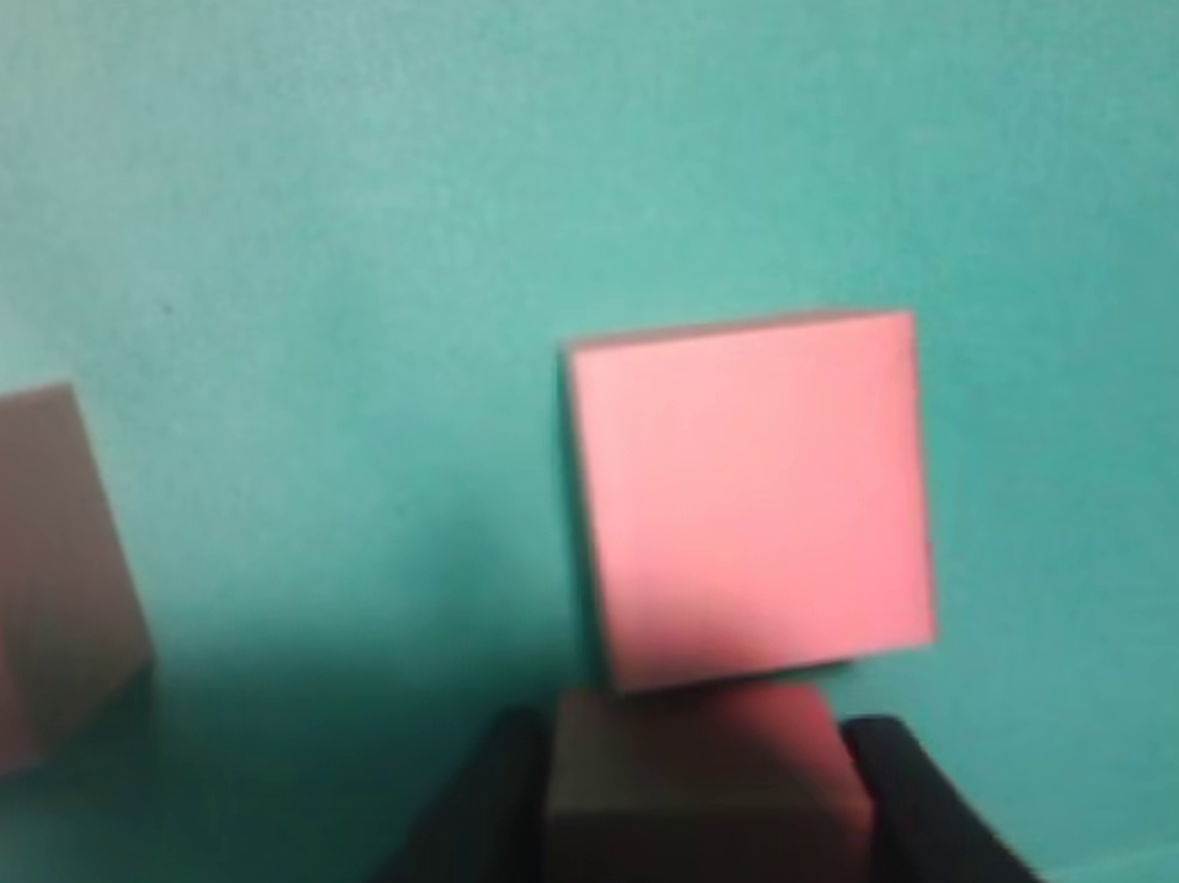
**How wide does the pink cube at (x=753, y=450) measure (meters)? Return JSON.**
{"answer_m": 0.03}

